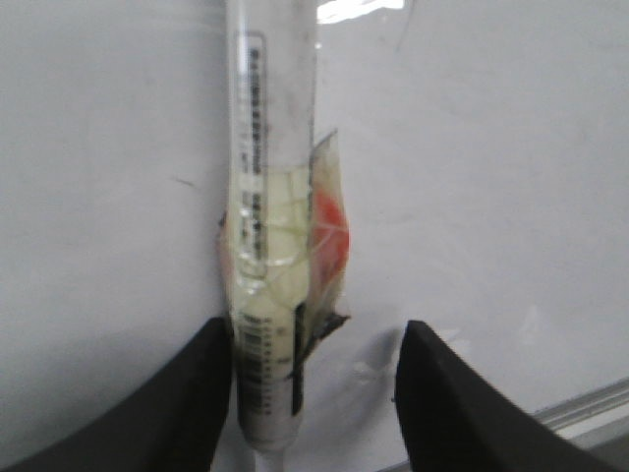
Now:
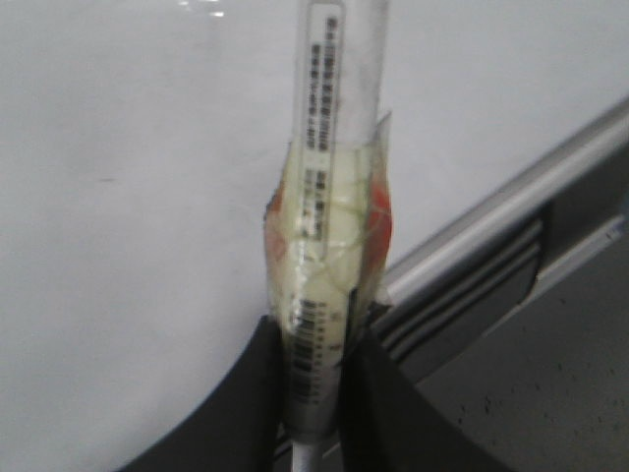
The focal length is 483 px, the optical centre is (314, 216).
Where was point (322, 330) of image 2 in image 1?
moved
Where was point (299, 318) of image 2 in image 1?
moved
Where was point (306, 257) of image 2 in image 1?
moved
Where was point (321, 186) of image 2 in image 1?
moved
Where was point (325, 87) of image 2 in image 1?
moved
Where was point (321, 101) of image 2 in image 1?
moved
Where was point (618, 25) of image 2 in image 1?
out of view
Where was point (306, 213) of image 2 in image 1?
moved
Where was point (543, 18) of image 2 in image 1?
out of view
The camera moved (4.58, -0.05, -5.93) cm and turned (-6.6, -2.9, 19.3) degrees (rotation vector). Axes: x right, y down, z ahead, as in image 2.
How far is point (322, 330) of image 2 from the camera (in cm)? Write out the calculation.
In image 1: it moved, so can't triangulate
Depth ≈ 9.3 cm
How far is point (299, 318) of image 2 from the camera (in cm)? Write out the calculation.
In image 1: it moved, so can't triangulate
Depth ≈ 9.3 cm
